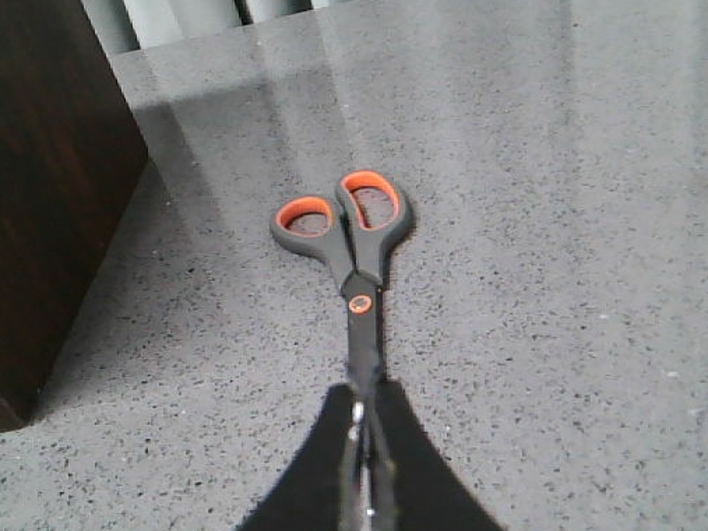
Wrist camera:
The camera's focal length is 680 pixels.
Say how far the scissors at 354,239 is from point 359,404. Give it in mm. 265 mm
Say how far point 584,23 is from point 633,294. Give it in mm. 333 mm
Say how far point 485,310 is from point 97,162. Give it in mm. 263 mm
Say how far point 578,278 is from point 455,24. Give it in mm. 370 mm
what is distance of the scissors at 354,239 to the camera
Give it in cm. 36.7 cm
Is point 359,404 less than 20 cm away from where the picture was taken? yes
